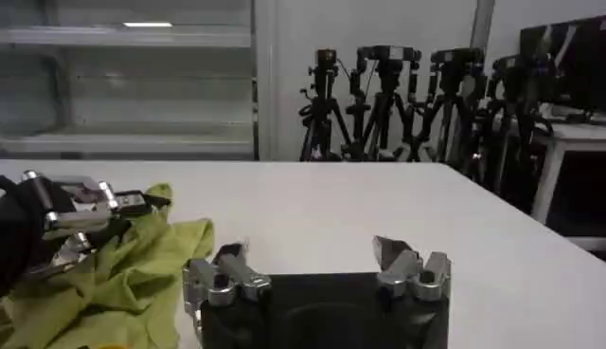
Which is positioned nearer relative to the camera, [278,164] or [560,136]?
[278,164]

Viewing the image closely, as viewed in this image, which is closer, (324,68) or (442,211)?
(442,211)

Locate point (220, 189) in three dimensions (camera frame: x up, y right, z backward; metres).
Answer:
(-0.015, -0.149, -0.540)

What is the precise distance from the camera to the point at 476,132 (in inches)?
47.99

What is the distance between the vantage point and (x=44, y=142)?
3.643ft

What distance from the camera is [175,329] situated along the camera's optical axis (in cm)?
24.6

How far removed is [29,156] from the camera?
1211mm

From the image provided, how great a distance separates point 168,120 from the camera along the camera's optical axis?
1.474m

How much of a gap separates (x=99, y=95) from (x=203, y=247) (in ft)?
4.708

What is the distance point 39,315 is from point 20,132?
1.345 meters

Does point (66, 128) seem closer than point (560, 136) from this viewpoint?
No

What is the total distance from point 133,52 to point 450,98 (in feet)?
4.533

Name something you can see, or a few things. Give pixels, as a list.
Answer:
- shirt [133,274]

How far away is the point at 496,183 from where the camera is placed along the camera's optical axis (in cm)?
127.2

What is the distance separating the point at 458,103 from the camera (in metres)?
1.268

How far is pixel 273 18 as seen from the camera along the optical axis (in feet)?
4.929

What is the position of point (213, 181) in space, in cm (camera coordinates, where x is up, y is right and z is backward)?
(-0.2, -17.1, -57.6)

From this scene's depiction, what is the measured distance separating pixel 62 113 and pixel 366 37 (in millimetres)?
1502
